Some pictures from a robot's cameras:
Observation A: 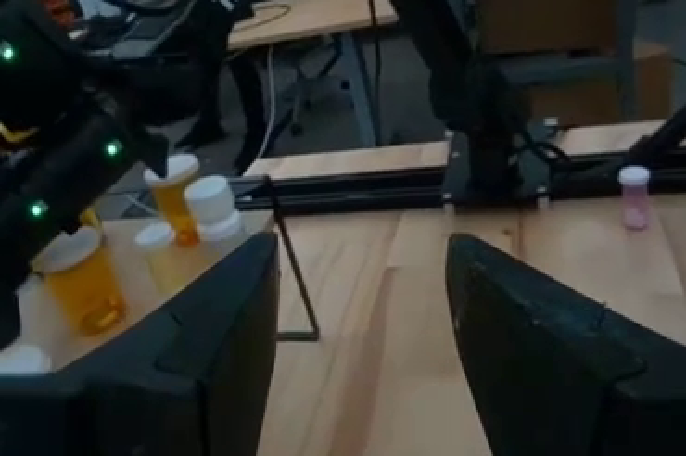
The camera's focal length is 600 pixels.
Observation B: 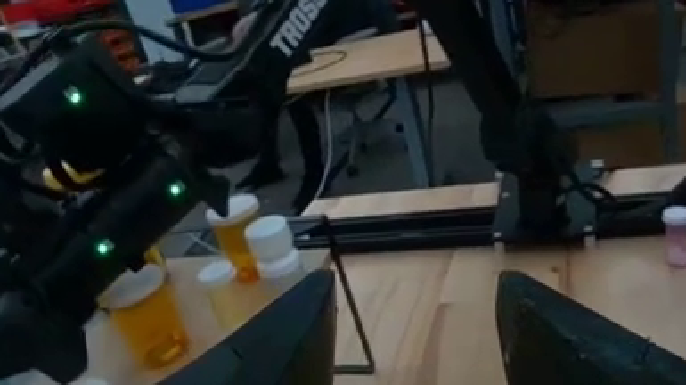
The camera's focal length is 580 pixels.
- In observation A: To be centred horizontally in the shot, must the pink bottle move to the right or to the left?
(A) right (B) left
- B
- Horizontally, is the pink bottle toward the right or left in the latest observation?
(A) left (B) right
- B
